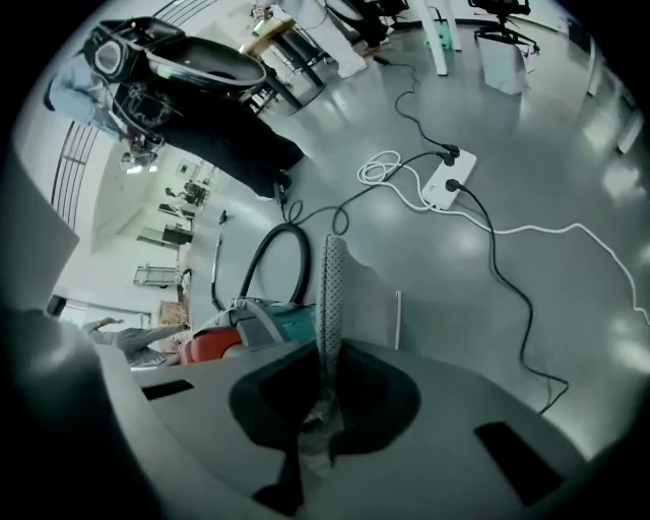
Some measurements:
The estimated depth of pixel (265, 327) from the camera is 213 mm.
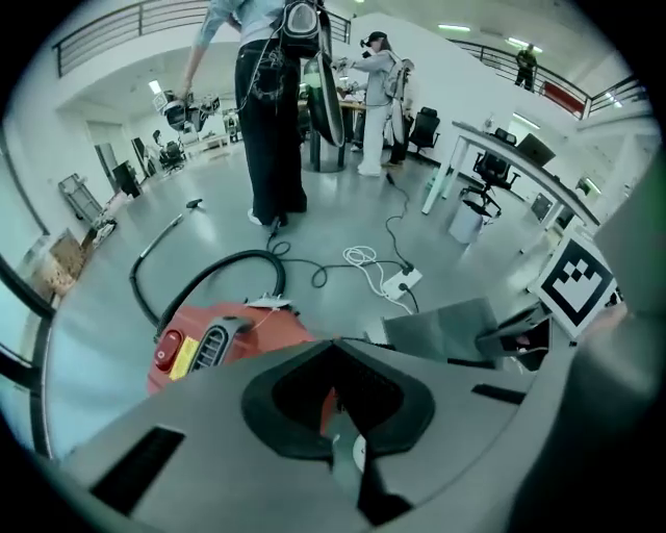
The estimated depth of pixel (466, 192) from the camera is 1775 mm.
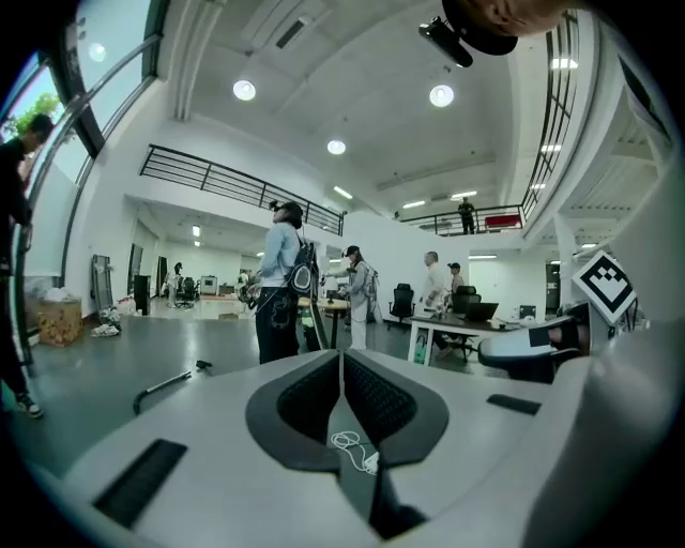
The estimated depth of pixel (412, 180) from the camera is 5379 mm.
